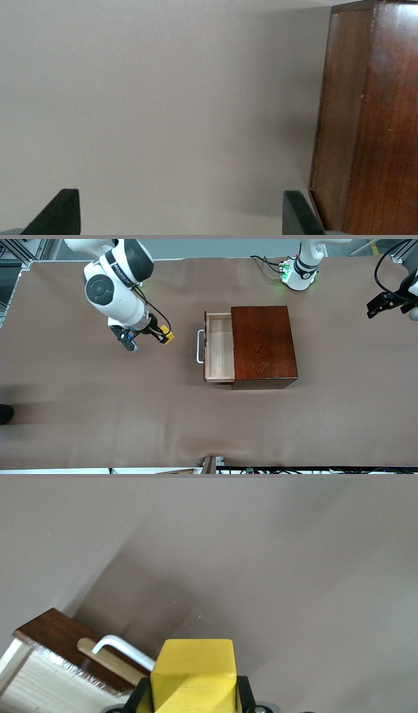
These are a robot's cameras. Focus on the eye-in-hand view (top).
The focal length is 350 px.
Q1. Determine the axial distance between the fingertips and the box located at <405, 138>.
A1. 24 cm more.

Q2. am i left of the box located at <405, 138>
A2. yes

